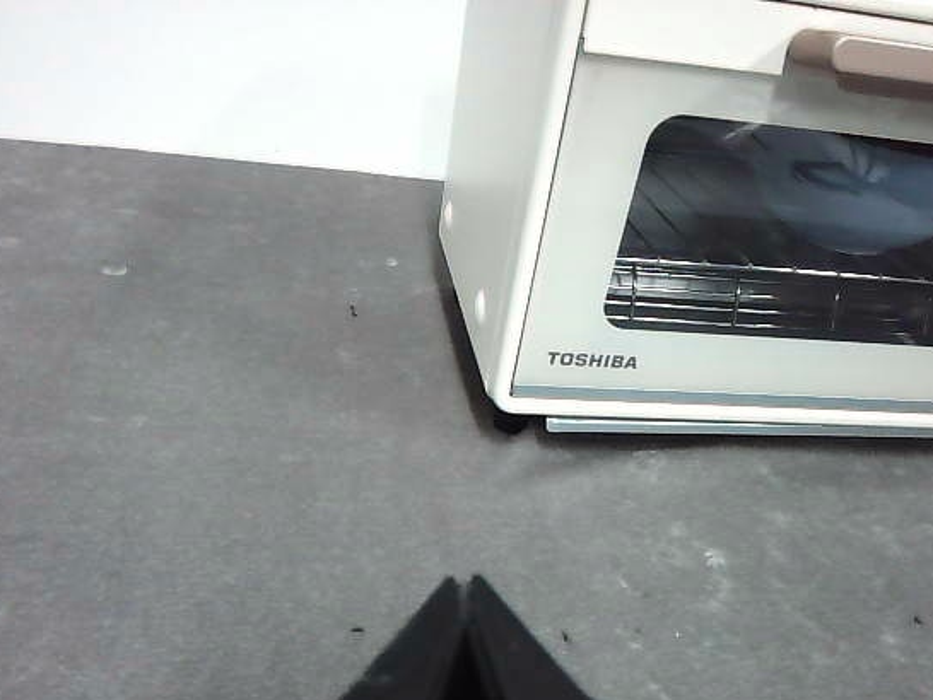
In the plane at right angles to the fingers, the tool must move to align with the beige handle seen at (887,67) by 137 mm to the right and 87 mm up.
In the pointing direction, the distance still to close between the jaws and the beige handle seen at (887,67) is 172 mm.
